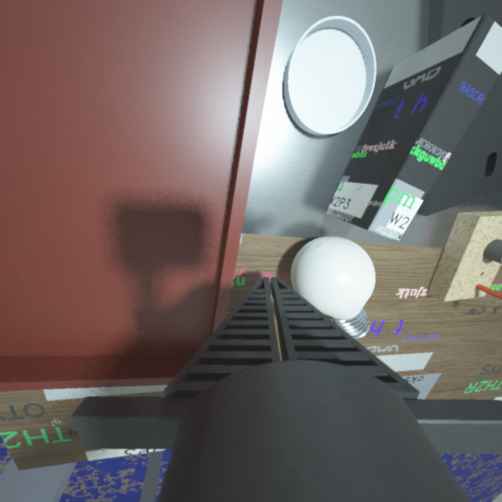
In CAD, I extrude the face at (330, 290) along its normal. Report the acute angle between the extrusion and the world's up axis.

31 degrees.

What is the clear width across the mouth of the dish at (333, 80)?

2in.

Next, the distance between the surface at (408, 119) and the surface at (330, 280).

4in.

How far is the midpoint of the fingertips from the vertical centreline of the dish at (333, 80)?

5in.

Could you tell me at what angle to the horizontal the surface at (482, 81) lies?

0 degrees.

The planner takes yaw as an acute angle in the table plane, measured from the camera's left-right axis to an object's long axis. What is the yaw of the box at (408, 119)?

70 degrees.

